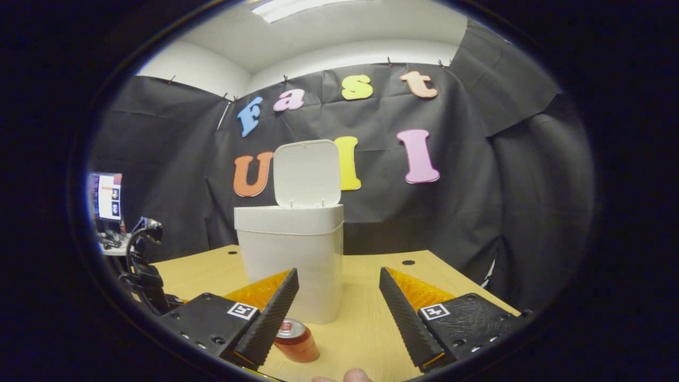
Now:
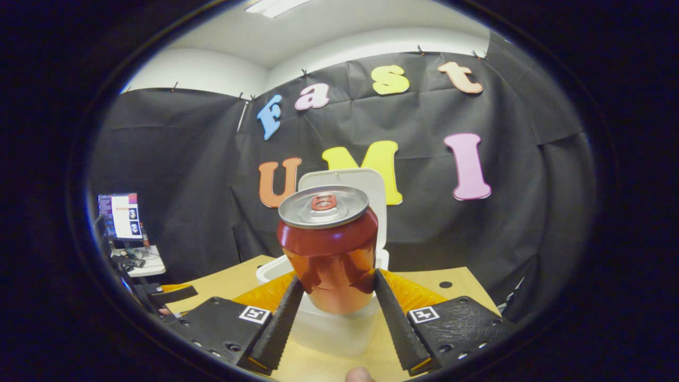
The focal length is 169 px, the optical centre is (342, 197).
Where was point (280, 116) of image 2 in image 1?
[259, 116]
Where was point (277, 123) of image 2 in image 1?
[255, 122]
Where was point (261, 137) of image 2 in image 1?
[239, 134]
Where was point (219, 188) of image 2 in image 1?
[196, 179]
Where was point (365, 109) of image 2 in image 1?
[333, 111]
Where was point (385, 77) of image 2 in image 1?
[353, 85]
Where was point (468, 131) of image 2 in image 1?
[419, 128]
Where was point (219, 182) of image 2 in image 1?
[197, 174]
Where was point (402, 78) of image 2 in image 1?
[367, 86]
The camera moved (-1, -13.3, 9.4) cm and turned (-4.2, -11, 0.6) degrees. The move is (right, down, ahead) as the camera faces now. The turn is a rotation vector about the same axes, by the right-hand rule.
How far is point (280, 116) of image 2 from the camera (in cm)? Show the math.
Match in image 1: (259, 116)
Lens distortion: too large to triangulate
Depth: about 92.2 cm
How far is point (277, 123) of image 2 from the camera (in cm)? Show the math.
Match in image 1: (255, 122)
Lens distortion: too large to triangulate
Depth: about 92.5 cm
